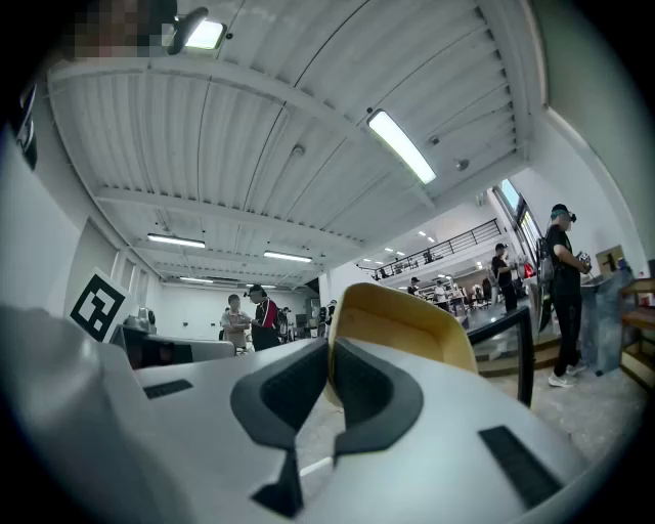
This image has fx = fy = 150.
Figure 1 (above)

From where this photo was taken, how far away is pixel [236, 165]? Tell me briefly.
Pixel [236, 165] has a depth from the camera of 1.51 m.
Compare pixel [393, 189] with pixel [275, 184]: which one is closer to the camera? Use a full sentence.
Of pixel [393, 189] and pixel [275, 184], the shallower in depth is pixel [275, 184].
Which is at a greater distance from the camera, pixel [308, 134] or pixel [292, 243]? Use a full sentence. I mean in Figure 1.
Depth comparison of pixel [308, 134] and pixel [292, 243]: the farther is pixel [292, 243].
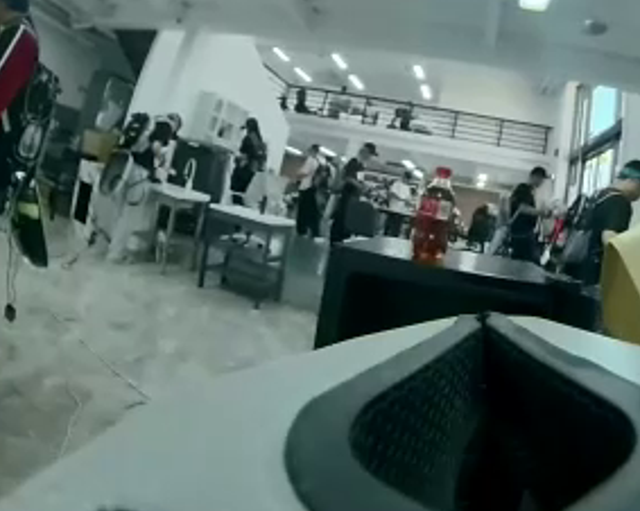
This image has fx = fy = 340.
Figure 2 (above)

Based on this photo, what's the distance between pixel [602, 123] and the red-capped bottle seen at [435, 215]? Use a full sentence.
The direct distance between pixel [602, 123] and the red-capped bottle seen at [435, 215] works out to 4.32 m.
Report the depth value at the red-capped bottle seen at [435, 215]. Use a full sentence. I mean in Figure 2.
The camera sees the red-capped bottle seen at [435, 215] at a depth of 0.54 m.
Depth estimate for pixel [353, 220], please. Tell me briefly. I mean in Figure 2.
Pixel [353, 220] sits 3.91 m from the camera.
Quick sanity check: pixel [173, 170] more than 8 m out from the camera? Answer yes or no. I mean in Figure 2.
No
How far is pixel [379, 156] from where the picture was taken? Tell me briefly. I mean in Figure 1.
Pixel [379, 156] lies at roughly 1.64 m from the camera.
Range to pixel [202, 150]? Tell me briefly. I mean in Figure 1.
Along the camera's viewing axis, pixel [202, 150] is 1.21 m out.
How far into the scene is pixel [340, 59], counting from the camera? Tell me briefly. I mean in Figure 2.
Along the camera's viewing axis, pixel [340, 59] is 4.41 m out.
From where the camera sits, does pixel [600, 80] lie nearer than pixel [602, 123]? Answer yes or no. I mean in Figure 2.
Yes
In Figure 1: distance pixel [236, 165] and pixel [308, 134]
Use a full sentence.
The actual distance between pixel [236, 165] and pixel [308, 134] is close to 0.93 m.
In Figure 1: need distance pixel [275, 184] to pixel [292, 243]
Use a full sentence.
Measured in 3D, the distance from pixel [275, 184] to pixel [292, 243] is 1.71 m.
